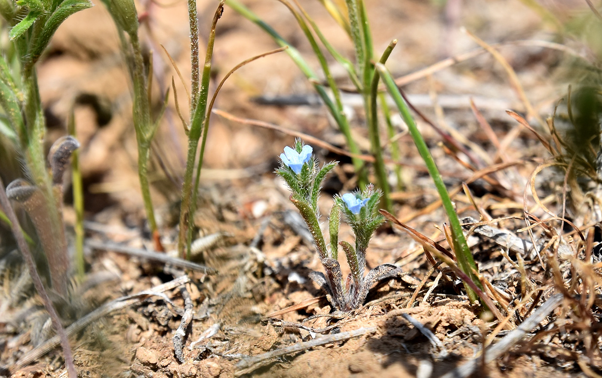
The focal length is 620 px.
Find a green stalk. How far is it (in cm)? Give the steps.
Location: (439, 184)
Edges: (380, 63), (477, 298)
Size in the image = √((477 - 380)² + (298 - 63)²) = 254 px
Physical size ≈ 3.3 cm
Depth = focal length × physical size / size in the image = 620 × 3.3 / 254 = 8.1 cm
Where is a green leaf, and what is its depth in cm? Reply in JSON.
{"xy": [311, 224], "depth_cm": 8.1}
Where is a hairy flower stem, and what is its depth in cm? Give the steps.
Location: (142, 128)
Edges: (135, 32), (155, 236)
Size in the image = √((155 - 135)² + (236 - 32)²) = 205 px
Physical size ≈ 3.1 cm
Depth = focal length × physical size / size in the image = 620 × 3.1 / 205 = 9.4 cm
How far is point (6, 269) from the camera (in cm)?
10.4
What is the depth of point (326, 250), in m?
0.084
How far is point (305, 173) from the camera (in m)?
0.080
